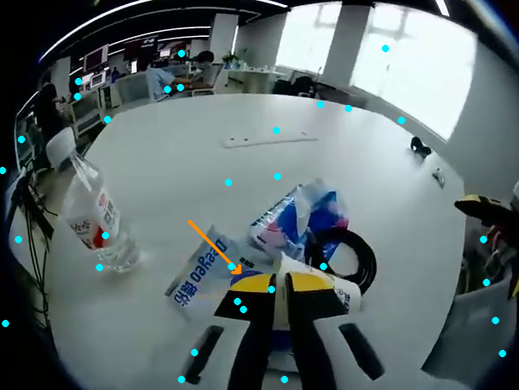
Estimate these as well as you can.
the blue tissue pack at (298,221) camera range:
18.7 cm
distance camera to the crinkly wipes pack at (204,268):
17.8 cm
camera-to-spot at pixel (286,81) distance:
224.3 cm
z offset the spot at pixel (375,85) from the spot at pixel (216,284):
156.4 cm
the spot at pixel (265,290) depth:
8.8 cm
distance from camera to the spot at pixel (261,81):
282.6 cm
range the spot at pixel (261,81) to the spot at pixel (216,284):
346.1 cm
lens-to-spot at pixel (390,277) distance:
19.5 cm
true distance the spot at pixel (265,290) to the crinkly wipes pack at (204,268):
11.4 cm
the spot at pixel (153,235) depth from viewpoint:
21.3 cm
